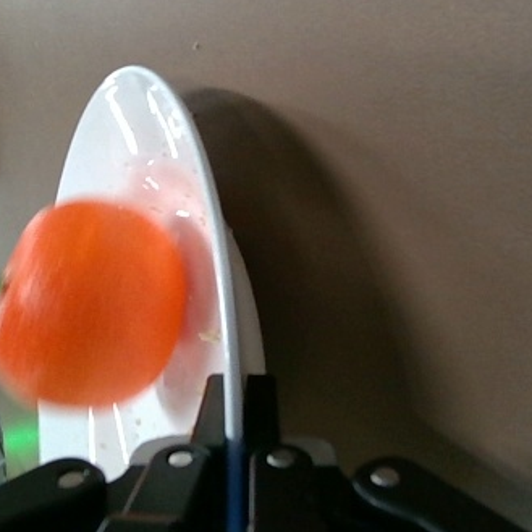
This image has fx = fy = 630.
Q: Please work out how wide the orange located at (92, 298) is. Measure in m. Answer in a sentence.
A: The real width of the orange located at (92, 298) is roughly 0.06 m.
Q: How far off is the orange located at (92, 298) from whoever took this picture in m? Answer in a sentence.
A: The distance from the camera to the orange located at (92, 298) is 0.18 m.
